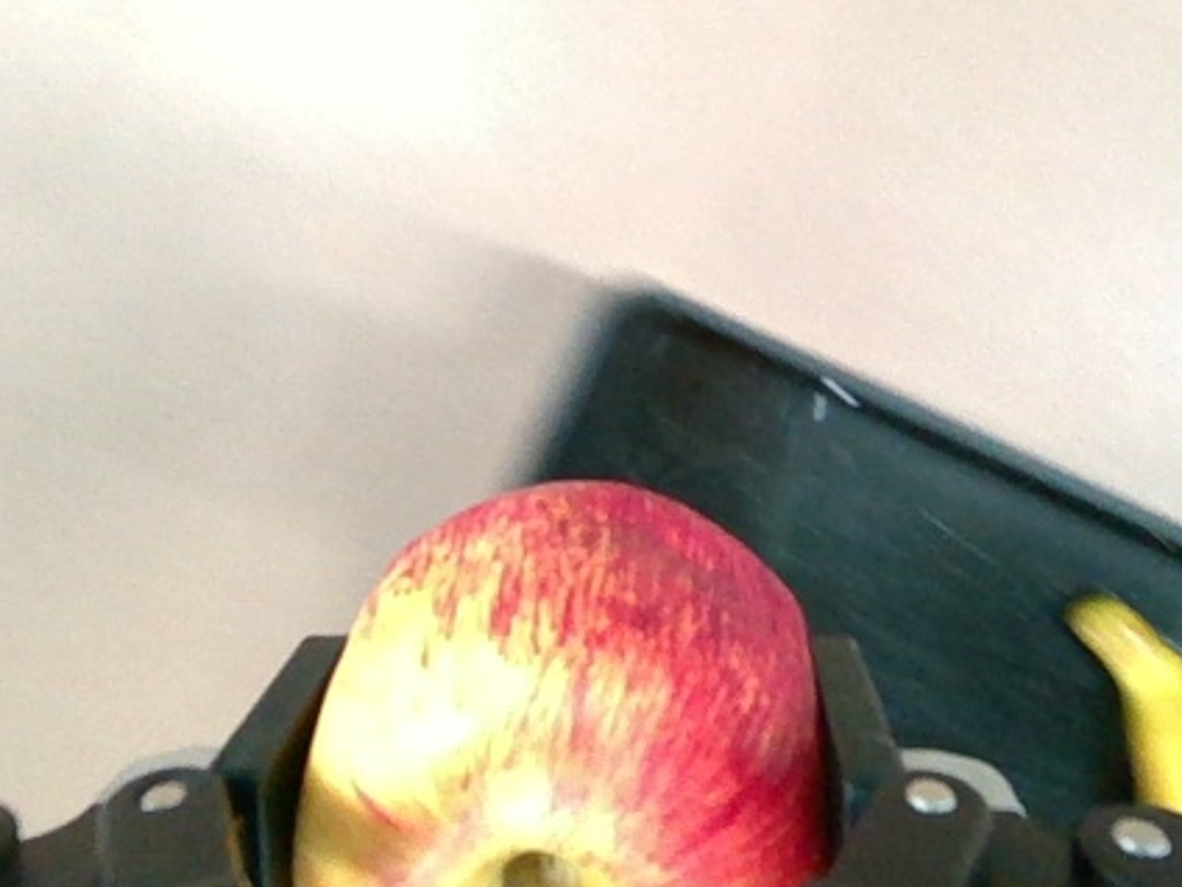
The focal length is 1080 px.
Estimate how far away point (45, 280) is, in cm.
37.3
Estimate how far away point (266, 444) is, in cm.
36.9
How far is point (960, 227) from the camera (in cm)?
34.2
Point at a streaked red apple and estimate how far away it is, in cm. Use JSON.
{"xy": [564, 768], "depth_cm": 11.0}
